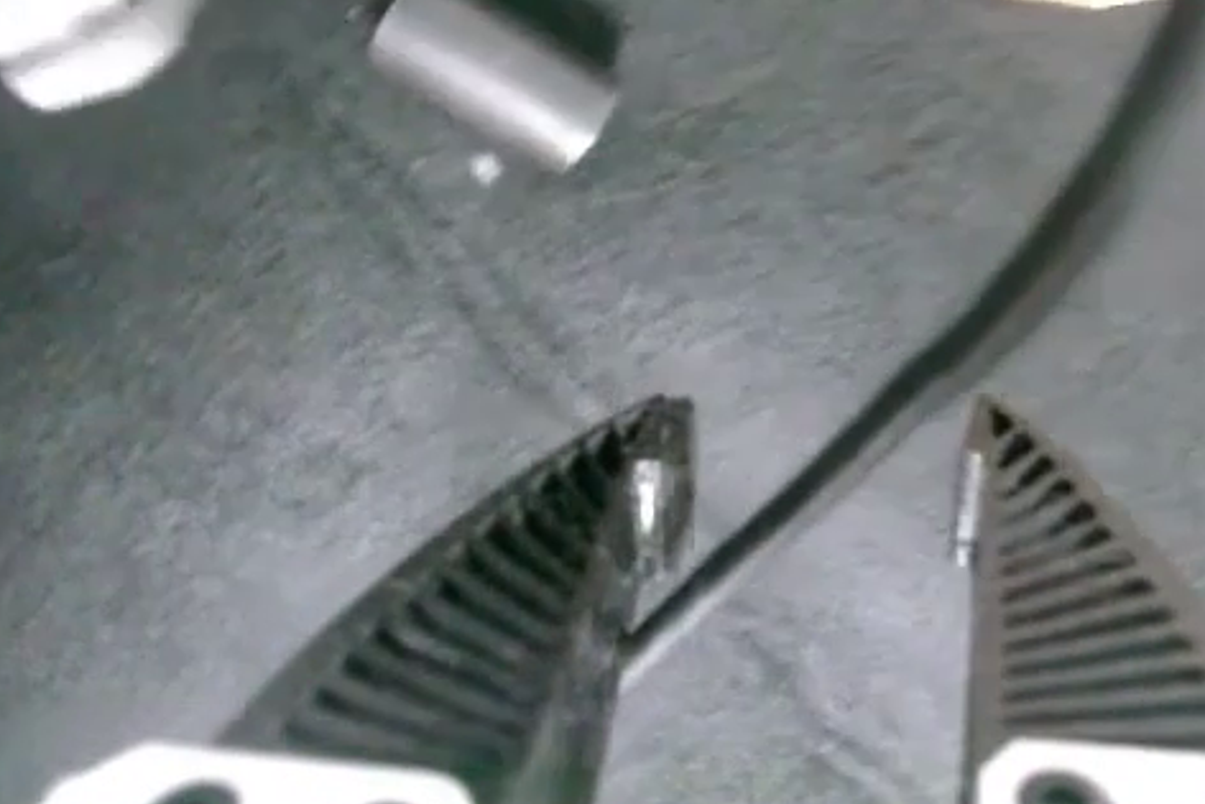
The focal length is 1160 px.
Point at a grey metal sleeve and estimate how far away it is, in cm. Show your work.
Position in the image: (499, 77)
Opposite edges: (388, 11), (598, 137)
Span in pixels = sqrt((598 - 388)^2 + (137 - 11)^2) = 245 px
Real span: about 3.9 cm
Depth = focal length * real span / span in pixels = 1160 * 3.9 / 245 = 18.5 cm
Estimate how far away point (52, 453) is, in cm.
20.4
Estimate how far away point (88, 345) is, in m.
0.202
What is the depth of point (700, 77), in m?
0.213
